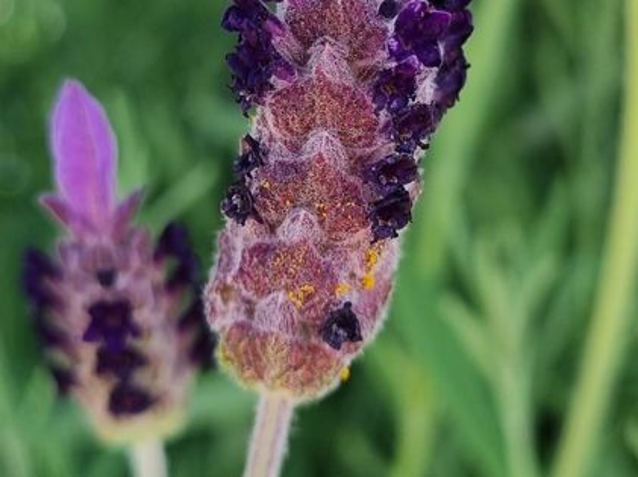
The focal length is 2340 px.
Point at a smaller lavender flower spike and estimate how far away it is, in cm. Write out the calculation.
Location: (114, 288)
Edge pixels: (65, 85), (147, 433)
Size in the image = √((147 - 65)² + (433 - 85)²) = 358 px
Physical size ≈ 2.6 cm
Distance = focal length × physical size / size in the image = 2340 × 2.6 / 358 = 17.0 cm
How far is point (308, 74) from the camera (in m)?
0.14
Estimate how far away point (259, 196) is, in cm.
14.3
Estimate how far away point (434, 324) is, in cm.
20.8
